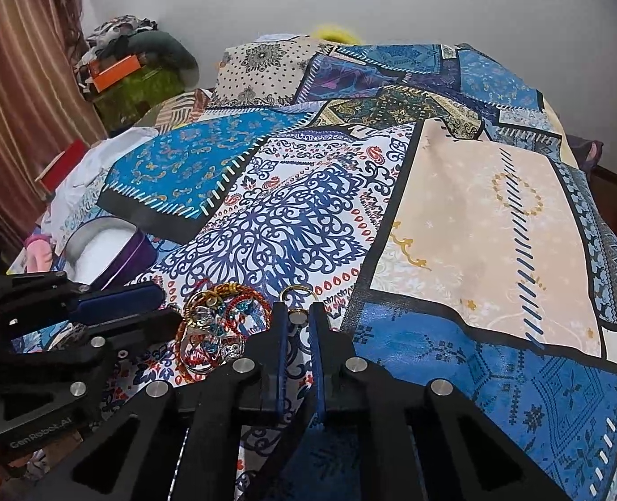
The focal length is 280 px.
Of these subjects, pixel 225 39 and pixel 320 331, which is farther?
pixel 225 39

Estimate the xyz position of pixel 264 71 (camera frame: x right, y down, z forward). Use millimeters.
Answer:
(-89, -381, 493)

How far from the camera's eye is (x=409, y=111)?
13.49 inches

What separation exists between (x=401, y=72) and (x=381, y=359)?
25.08 inches

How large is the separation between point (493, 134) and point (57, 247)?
0.703 m

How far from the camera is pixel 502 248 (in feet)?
0.510

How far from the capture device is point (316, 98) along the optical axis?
0.502 m

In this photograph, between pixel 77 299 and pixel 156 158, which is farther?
pixel 156 158

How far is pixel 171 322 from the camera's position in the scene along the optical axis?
0.126m

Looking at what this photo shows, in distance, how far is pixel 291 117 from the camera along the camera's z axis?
38.7 cm

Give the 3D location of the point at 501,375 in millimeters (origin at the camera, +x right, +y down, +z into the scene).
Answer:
(91, 58, 96)

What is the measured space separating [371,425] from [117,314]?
13.7cm

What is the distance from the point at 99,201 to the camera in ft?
0.939

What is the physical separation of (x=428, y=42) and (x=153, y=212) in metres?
1.399

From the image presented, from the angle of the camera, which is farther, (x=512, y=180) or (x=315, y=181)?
(x=512, y=180)

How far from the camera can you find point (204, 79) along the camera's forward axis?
144.6 centimetres

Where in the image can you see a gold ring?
(295,294)

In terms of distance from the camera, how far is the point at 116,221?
214 millimetres
